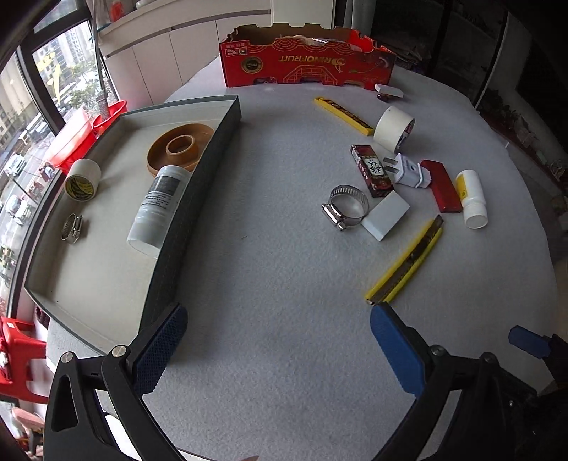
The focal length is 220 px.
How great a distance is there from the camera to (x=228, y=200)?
0.616 ft

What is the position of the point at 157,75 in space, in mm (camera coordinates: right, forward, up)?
(-749, 897, 1034)

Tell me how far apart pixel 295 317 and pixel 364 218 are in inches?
3.77

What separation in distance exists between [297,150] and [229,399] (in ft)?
0.76

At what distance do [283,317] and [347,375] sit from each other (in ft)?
0.20

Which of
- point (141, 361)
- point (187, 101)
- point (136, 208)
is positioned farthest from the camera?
point (187, 101)

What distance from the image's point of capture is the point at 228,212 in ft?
0.60

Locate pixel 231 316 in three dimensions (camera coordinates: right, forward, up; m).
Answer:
(-0.033, 0.145, -0.052)

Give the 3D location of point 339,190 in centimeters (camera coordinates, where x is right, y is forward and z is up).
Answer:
(5.4, 18.4, 4.5)

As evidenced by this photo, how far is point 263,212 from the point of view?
0.18 meters

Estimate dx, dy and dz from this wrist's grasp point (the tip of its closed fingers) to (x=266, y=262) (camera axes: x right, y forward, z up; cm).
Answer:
(-0.9, 3.2, 2.0)

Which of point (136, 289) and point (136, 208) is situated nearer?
point (136, 289)

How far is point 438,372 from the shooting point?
0.05 meters

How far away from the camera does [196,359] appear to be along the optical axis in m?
0.13

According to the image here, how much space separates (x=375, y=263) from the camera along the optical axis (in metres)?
0.16

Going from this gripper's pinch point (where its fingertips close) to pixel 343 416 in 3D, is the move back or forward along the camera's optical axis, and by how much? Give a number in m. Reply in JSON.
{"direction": "back", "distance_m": 0.020}

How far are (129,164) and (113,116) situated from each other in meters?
1.24

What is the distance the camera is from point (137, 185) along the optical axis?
0.641 ft

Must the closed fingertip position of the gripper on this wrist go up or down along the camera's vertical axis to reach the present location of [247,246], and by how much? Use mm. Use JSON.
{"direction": "up", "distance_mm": 31}

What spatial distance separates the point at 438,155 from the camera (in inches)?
8.74

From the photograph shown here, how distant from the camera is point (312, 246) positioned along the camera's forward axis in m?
0.17

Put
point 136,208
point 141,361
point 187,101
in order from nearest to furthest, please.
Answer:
1. point 141,361
2. point 136,208
3. point 187,101

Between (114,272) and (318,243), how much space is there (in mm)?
182

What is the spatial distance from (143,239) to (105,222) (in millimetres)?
104

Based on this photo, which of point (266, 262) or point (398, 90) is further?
point (398, 90)

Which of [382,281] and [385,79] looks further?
[385,79]

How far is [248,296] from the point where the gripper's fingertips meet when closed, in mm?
30
